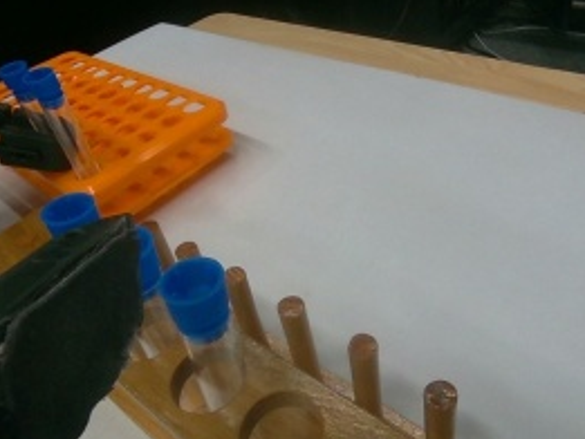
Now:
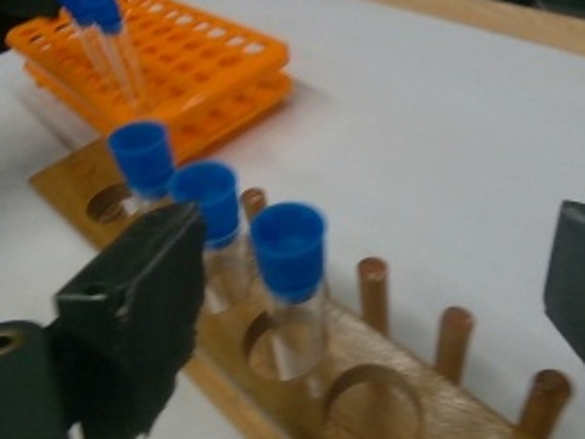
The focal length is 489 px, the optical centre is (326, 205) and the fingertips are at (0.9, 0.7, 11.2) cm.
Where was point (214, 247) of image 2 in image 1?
[139, 300]
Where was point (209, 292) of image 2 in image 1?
[141, 340]
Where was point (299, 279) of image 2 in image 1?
[205, 322]
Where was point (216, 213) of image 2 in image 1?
[142, 267]
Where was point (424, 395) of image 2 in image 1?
[327, 413]
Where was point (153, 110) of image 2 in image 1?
[98, 173]
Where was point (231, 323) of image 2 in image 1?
[161, 367]
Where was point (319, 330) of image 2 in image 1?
[235, 365]
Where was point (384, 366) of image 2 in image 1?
[294, 391]
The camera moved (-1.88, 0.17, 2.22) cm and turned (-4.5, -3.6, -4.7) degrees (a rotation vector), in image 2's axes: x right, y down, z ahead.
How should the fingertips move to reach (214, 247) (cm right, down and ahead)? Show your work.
Same point in image 1: (139, 300)
Lens distortion: small
With the camera's turn undone = (139, 300) rotated by (4.5, 3.6, 4.7) degrees = (170, 245)
Parallax in x = 170 − 214 = -44 px
Pixels from centre = 170 − 326 = -156 px
Depth = (focal length × move right − pixels from centre × move ahead) ÷ parallax = (489 × (-1.88) − (-156) × 2.22) ÷ (-44) = (-919.32 − (-346.32)) ÷ (-44) = -573 ÷ (-44) = 13.0 cm
Right of the camera = (x − centre x) × depth ÷ focal length = (214 − 326) × 13.0 ÷ 489 = -3.0 cm
Down from the camera = (y − centre y) × depth ÷ focal length = (247 − 205) × 13.0 ÷ 489 = 1.1 cm
Offset = (right, down, depth) − fingertips = (-3.0, 1.1, 13.0) − (0.9, 0.7, 11.2) = (-3.9, 0.4, 1.8) cm
Between the fingers? no
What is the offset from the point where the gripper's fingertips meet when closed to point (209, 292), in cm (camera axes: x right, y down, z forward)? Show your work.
Same point in image 1: (141, 340)
Lens distortion: small
With the camera's turn undone = (141, 340) rotated by (4.5, 3.6, 4.7) degrees = (170, 283)
Parallax in x = 170 − 209 = -39 px
Pixels from centre = 170 − 326 = -156 px
Depth = (focal length × move right − pixels from centre × move ahead) ÷ parallax = (489 × (-1.88) − (-156) × 2.22) ÷ (-39) = (-919.32 − (-346.32)) ÷ (-39) = -573 ÷ (-39) = 14.7 cm
Right of the camera = (x − centre x) × depth ÷ focal length = (209 − 326) × 14.7 ÷ 489 = -3.5 cm
Down from the camera = (y − centre y) × depth ÷ focal length = (292 − 205) × 14.7 ÷ 489 = 2.6 cm
Offset = (right, down, depth) − fingertips = (-3.5, 2.6, 14.7) − (0.9, 0.7, 11.2) = (-4.4, 1.9, 3.5) cm
Between the fingers? no
